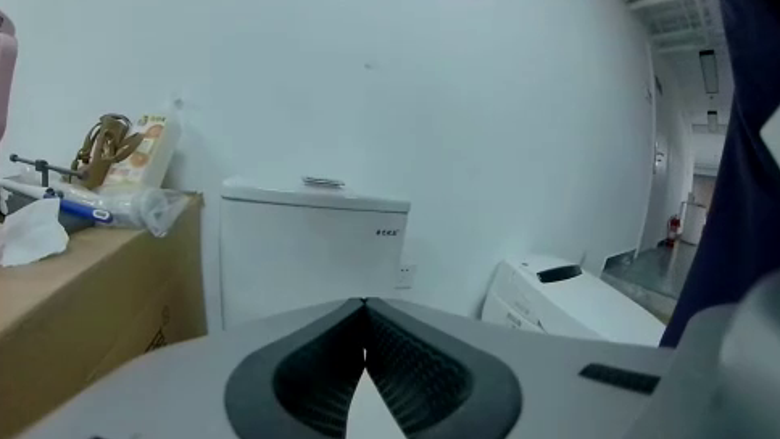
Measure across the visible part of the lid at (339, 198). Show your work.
True size ≈ 34.1 cm
Edge pixels: (223, 188), (409, 205)
Size in pixels = √((409 - 223)² + (205 - 188)²) = 187 px
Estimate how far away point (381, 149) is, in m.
0.666
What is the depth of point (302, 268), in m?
0.430
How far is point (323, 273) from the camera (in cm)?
44.3
